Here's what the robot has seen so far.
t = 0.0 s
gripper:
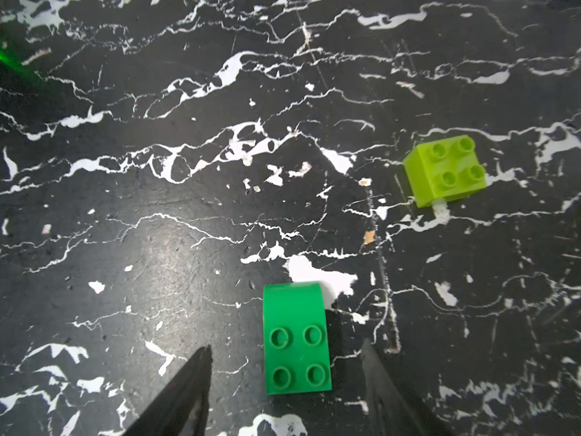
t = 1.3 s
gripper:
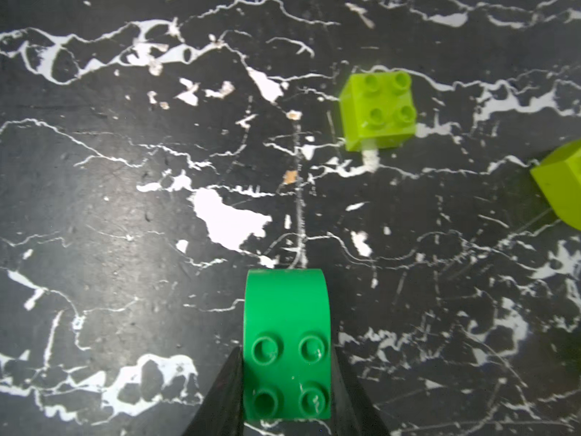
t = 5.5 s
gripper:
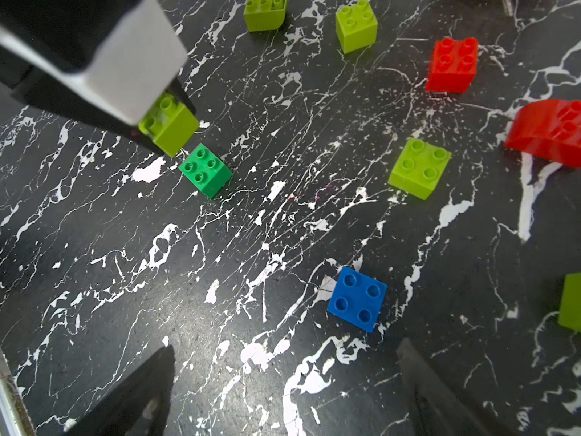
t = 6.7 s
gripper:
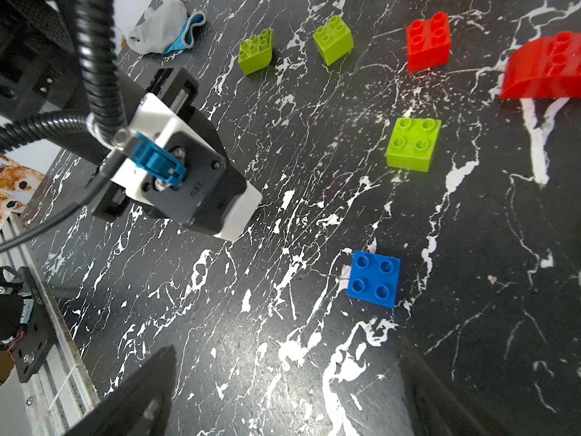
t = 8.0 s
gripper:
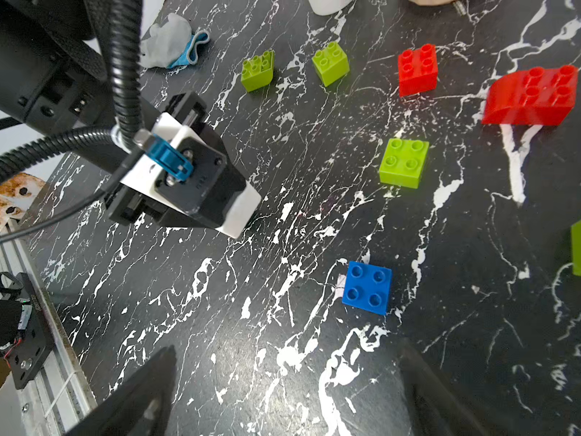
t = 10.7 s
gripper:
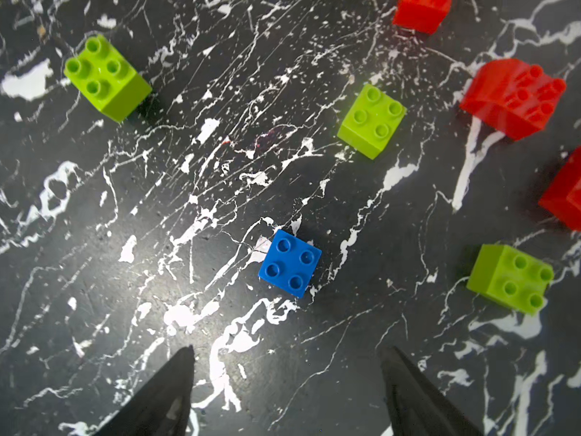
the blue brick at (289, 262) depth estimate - 15.5 cm
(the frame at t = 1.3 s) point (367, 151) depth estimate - 14.0 cm
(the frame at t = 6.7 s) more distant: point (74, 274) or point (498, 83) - point (74, 274)
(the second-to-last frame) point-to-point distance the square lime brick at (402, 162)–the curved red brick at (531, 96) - 9.2 cm
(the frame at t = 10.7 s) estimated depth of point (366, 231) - 17.4 cm
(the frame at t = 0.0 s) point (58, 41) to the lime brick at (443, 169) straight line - 26.7 cm
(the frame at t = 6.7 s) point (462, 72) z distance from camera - 20.7 cm
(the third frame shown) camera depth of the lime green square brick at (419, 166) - 18.2 cm
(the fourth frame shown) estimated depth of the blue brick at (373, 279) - 17.0 cm
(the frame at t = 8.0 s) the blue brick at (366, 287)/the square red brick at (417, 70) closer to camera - the blue brick
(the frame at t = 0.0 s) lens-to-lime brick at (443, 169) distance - 13.8 cm
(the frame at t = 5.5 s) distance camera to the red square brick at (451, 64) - 20.1 cm
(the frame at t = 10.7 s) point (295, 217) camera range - 17.6 cm
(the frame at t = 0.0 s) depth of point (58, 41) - 17.2 cm
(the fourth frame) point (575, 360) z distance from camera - 13.2 cm
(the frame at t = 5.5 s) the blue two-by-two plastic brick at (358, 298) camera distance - 16.6 cm
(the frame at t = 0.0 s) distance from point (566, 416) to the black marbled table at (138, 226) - 25.4 cm
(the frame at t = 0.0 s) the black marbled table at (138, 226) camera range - 14.5 cm
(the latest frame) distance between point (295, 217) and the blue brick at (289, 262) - 3.4 cm
